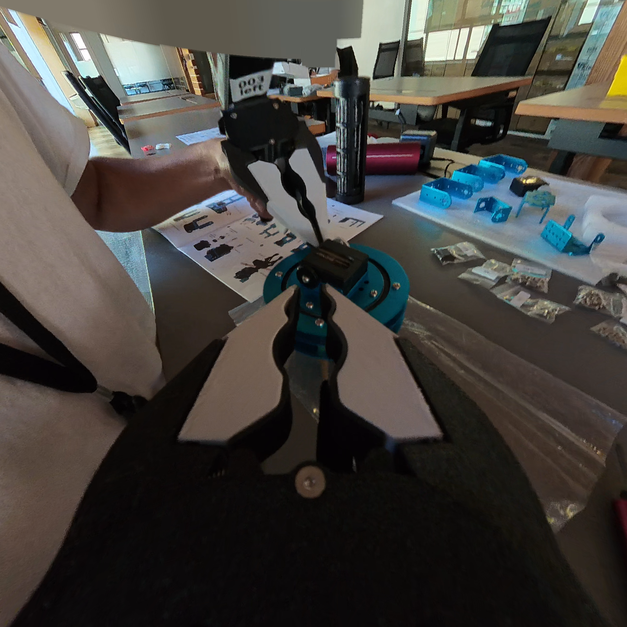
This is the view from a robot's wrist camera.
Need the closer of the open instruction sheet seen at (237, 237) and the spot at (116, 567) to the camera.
Closer: the spot at (116, 567)
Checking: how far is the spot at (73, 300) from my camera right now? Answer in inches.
The depth is 7.7 in.
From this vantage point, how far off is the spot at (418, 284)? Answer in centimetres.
Roughly 32.5 cm.
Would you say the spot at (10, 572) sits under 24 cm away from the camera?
Yes
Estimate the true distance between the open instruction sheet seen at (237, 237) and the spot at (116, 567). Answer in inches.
approx 17.6 in
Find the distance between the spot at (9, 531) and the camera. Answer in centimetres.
12.8 cm, roughly.
